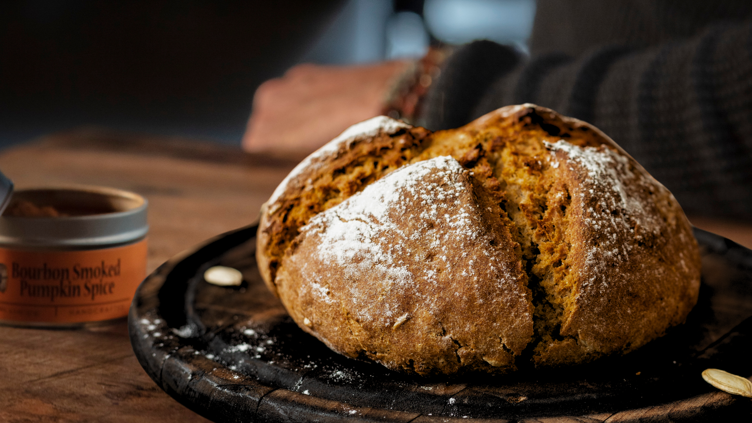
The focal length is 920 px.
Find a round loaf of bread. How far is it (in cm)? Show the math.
Position in the image: (479, 245)
Edge pixels: (259, 239), (698, 254)
Apparent size = sqrt((698 - 259)^2 + (254 - 239)^2) = 439 px
Real size ≈ 18.5 cm
Distance from the camera = focal length * real size / apparent size = 920 * 18.5 / 439 = 38.8 cm
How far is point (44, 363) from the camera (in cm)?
40.2
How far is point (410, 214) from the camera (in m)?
0.38
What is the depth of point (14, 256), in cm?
42.0
